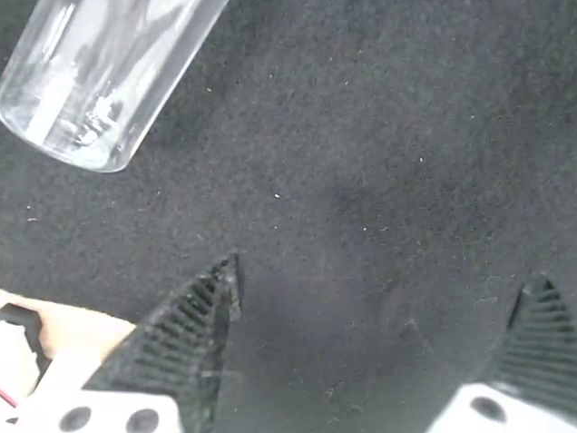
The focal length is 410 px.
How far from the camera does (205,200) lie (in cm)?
17.0

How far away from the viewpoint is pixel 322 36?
0.508ft

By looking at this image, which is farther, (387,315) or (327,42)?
(387,315)

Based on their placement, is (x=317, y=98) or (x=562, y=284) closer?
(x=317, y=98)

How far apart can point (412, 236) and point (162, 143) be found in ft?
0.38

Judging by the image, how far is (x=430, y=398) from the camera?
223mm

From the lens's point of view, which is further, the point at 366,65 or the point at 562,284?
the point at 562,284

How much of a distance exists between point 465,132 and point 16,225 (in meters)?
0.19

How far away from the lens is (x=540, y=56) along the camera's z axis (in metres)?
0.17

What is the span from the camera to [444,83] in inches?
6.55

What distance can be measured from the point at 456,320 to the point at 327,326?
0.07 m

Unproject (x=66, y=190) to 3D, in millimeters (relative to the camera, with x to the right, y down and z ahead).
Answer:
(-87, -10, 161)

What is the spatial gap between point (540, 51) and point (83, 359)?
0.772 feet

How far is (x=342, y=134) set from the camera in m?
0.17

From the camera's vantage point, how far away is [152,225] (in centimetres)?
17.0

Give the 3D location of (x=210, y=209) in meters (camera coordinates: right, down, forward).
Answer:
(-0.033, -0.003, 0.171)

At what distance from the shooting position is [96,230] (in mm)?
168

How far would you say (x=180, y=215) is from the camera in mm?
170

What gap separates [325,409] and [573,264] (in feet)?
0.47

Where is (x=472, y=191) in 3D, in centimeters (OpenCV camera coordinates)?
(8.1, -1.1, 18.3)

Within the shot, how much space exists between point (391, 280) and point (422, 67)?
9.4cm
